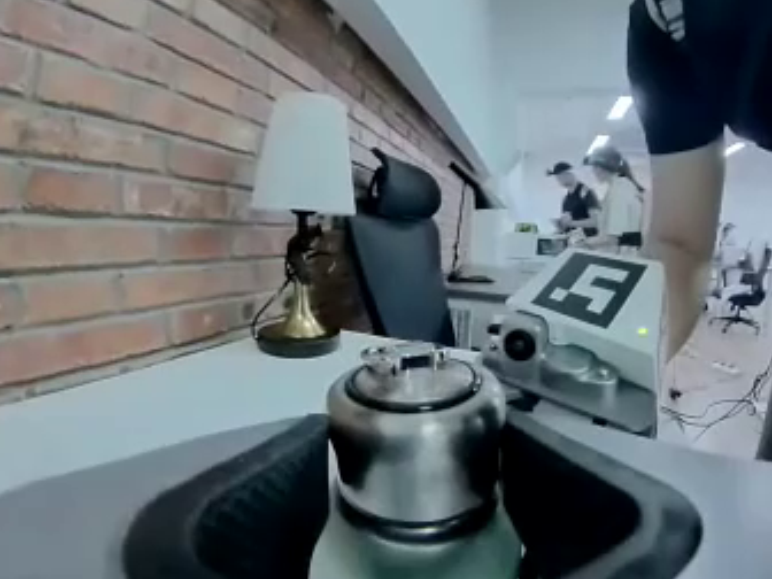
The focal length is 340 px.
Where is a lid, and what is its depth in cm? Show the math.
Position in the image: (405, 380)
Opposite edges: (350, 377), (479, 377)
Apparent size = 479 - 350 = 129 px
Actual size ≈ 4.1 cm
Distance = focal length * actual size / apparent size = 340 * 4.1 / 129 = 10.8 cm
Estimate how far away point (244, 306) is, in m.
0.557
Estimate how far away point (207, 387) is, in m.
0.354
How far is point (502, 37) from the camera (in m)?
2.435
